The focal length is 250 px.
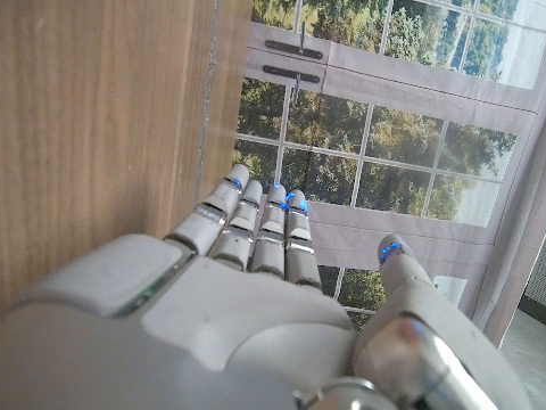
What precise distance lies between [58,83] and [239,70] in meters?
0.426

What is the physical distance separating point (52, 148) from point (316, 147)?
52.0 centimetres

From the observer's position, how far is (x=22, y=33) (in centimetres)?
10.3

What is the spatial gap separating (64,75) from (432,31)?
2.248ft

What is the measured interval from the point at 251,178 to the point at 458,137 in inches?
20.35

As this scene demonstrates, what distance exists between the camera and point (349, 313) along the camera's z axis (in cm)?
67.4

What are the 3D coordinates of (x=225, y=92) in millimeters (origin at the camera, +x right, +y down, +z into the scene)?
(-72, -165, 427)

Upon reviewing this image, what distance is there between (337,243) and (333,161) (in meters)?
0.192

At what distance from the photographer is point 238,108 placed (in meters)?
0.560

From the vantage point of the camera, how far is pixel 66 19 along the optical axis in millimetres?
120

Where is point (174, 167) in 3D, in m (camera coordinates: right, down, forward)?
(-0.092, -0.032, 0.261)

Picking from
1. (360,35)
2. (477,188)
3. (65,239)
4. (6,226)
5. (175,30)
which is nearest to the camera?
(6,226)

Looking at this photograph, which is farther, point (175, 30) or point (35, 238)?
point (175, 30)

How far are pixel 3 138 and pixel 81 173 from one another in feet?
0.130

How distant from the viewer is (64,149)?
0.424 feet

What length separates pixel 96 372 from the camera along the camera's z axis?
0.163ft

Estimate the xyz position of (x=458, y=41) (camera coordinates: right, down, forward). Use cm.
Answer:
(42.5, -34.4, 54.2)

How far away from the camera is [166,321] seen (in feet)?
0.194

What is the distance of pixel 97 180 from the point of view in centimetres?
15.4

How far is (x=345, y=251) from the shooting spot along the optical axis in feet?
2.094

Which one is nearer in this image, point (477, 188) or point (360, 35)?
point (360, 35)

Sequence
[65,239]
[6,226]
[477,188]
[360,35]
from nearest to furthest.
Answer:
[6,226], [65,239], [360,35], [477,188]

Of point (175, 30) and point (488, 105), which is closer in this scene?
point (175, 30)
